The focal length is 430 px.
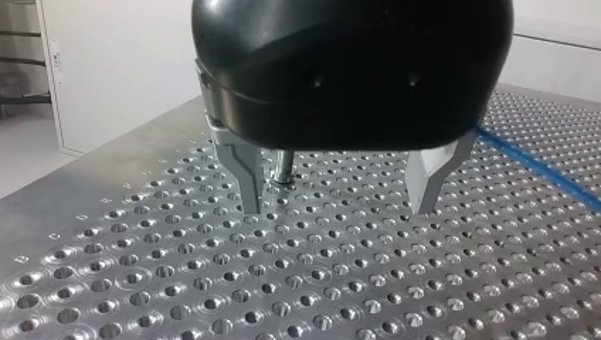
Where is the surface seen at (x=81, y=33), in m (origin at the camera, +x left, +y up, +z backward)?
(0.716, 0.481, -1.381)

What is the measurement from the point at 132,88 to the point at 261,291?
4.532 ft

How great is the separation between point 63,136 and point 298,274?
1659 millimetres

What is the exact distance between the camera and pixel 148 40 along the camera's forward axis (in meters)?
1.325

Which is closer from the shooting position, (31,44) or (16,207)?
(16,207)

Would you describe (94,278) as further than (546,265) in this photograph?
No

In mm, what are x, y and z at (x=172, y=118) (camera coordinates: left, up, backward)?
(116, 57, -377)

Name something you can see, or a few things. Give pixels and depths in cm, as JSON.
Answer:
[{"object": "tabletop", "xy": [142, 282], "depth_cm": 20.3}]

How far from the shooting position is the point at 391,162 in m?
0.362

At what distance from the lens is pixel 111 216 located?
0.247 m

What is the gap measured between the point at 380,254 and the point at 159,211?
131 mm

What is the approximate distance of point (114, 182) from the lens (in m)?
0.275

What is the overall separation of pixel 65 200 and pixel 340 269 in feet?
0.535

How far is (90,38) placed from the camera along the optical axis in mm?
1382

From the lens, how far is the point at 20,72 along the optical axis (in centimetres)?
175.3

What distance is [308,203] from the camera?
285 mm

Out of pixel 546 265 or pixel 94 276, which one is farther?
pixel 546 265

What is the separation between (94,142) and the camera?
5.162 feet
